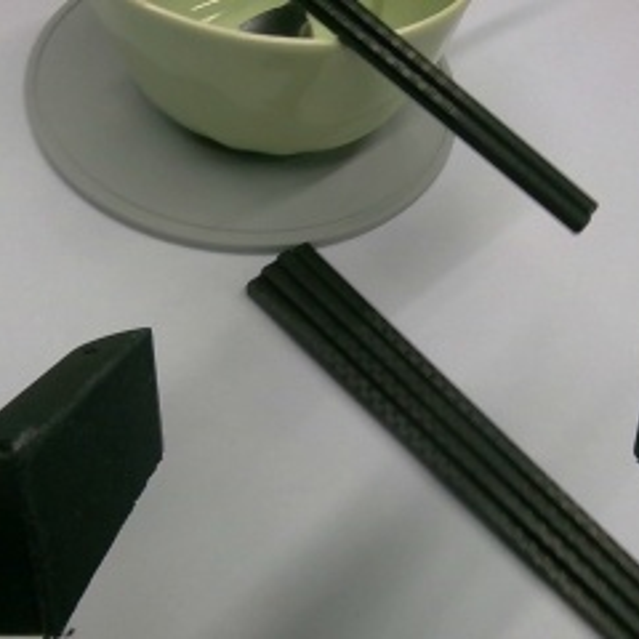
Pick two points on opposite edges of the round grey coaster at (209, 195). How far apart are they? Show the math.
Real size ≈ 13.8 cm
Edges: (26, 90), (402, 208)
Apparent size = √((402 - 26)² + (208 - 90)²) = 394 px
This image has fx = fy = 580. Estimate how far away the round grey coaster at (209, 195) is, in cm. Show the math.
Distance from the camera = focal length · real size / apparent size = 580 · 13.8 / 394 = 20.3 cm
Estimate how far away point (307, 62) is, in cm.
13.8
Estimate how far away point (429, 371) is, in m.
0.17
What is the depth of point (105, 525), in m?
0.08
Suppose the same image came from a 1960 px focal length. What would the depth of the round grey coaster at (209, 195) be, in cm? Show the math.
Distance from the camera = focal length · real size / apparent size = 1960 · 13.8 / 394 = 68.6 cm
